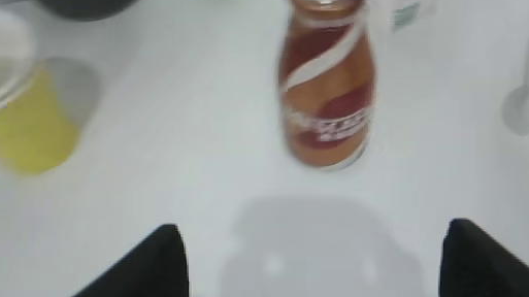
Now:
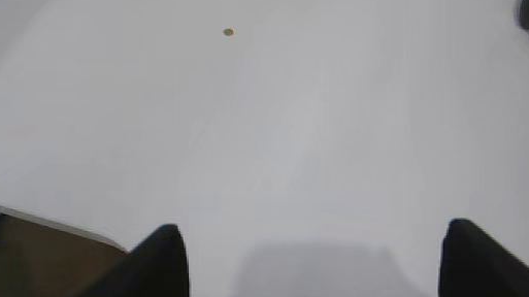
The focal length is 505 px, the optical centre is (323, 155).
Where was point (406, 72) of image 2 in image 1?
out of view
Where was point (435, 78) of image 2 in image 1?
out of view
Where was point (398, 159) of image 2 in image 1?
out of view
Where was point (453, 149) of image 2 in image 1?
out of view
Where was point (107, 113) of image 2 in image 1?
out of view
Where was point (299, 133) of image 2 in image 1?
out of view
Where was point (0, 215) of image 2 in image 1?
out of view
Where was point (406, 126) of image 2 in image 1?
out of view
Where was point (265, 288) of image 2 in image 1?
out of view
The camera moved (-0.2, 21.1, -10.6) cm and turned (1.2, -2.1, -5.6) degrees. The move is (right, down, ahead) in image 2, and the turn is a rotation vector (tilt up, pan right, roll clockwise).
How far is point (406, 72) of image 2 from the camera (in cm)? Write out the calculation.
In image 1: out of view, so can't triangulate
Estimated depth ≈ 34.1 cm
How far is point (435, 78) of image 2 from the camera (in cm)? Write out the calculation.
In image 1: out of view, so can't triangulate
Estimated depth ≈ 33.9 cm
